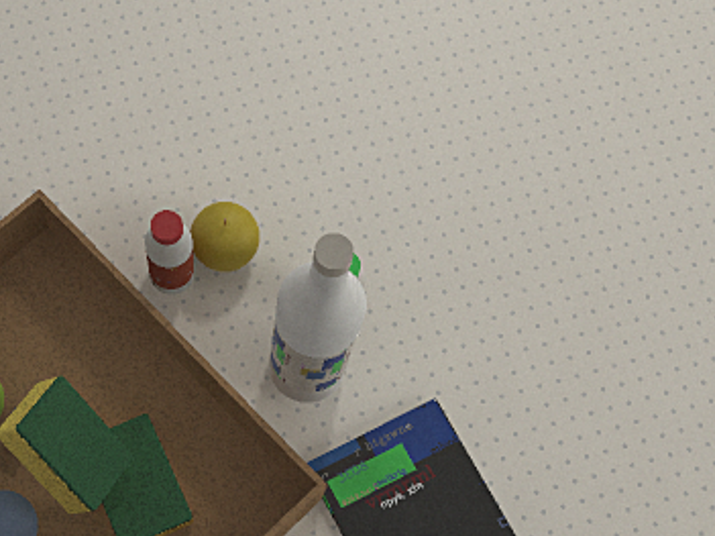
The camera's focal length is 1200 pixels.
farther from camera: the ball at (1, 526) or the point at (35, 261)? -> The point at (35, 261)
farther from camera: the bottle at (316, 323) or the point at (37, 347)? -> The point at (37, 347)
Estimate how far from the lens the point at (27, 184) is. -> About 48.6 inches
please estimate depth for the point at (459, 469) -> About 45.7 inches
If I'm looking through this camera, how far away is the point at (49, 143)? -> About 49.3 inches
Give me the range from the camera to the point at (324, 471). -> About 45.1 inches
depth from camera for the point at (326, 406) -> About 46.5 inches
